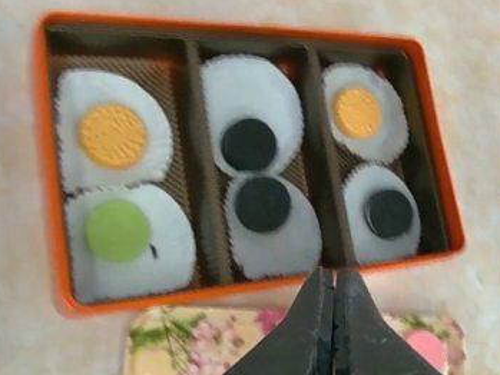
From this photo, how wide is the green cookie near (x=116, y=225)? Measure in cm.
4.4 centimetres
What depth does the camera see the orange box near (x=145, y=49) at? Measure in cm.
46.9 centimetres
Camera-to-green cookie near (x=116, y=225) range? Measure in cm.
44.0 centimetres
